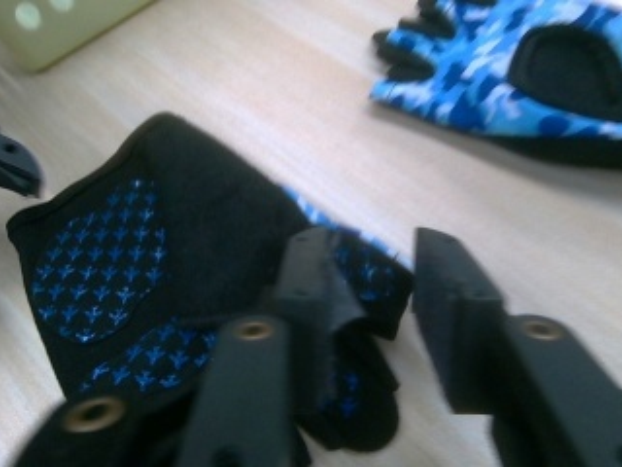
Point to a black glove, then give the depth in inches.
=> (164, 253), 5.2 inches
Where in the image do you see the blue camouflage glove, and how far from the camera (in inches)?
=> (562, 88), 5.7 inches
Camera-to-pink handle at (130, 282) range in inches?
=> pink handle not found
